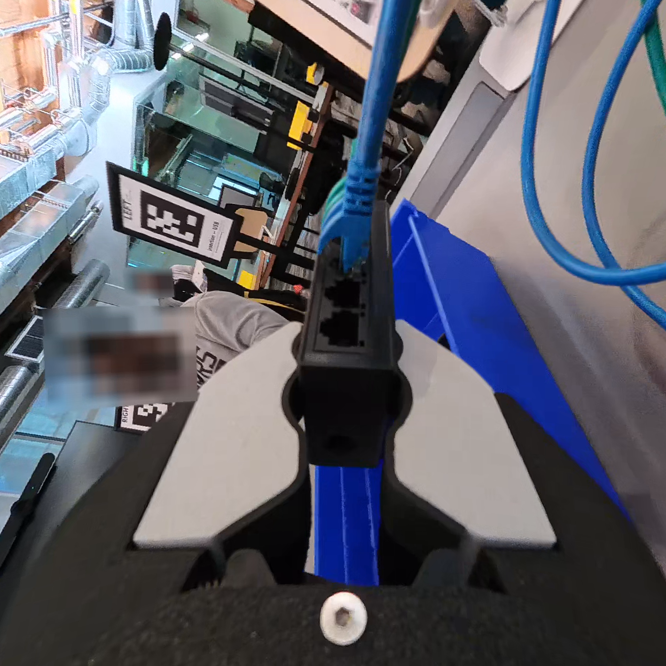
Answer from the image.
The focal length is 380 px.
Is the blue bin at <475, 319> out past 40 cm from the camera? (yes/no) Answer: no
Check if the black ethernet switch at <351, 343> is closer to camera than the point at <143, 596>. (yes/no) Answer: no
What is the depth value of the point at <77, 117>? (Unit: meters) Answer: 4.363 m
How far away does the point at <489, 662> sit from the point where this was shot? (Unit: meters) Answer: 0.042 m
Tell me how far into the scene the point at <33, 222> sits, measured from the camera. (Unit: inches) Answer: 166.8 in
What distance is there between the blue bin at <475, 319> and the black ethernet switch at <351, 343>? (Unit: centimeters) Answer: 17.6 cm
